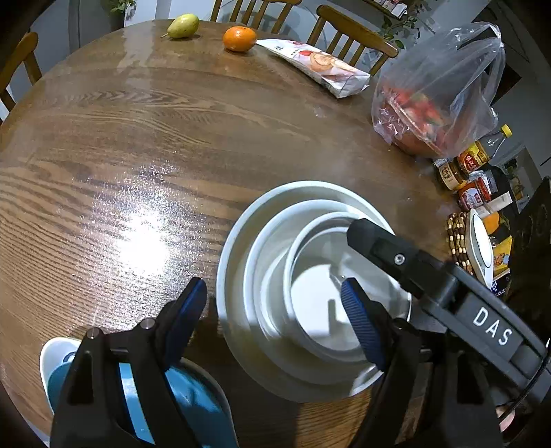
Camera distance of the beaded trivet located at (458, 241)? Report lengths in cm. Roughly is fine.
roughly 28cm
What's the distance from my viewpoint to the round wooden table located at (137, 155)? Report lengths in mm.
roughly 157mm
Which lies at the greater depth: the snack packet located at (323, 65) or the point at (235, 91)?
the snack packet located at (323, 65)
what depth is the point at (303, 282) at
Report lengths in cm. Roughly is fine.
roughly 15cm
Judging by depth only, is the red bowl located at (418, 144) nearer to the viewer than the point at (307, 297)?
no
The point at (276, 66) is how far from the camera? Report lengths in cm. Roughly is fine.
roughly 30cm
